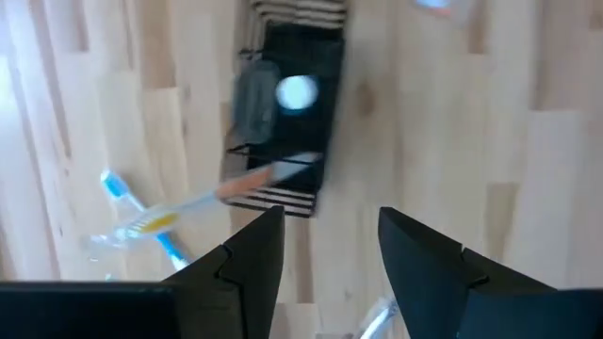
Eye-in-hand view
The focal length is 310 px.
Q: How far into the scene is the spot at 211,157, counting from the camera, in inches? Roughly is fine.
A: 13 in
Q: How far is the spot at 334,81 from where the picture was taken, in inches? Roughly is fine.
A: 12 in
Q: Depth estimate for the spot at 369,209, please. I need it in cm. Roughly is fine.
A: 32 cm
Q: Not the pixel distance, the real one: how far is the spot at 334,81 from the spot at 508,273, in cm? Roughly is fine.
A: 26 cm
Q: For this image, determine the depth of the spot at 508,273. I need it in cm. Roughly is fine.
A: 6 cm
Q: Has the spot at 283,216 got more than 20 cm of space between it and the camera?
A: no
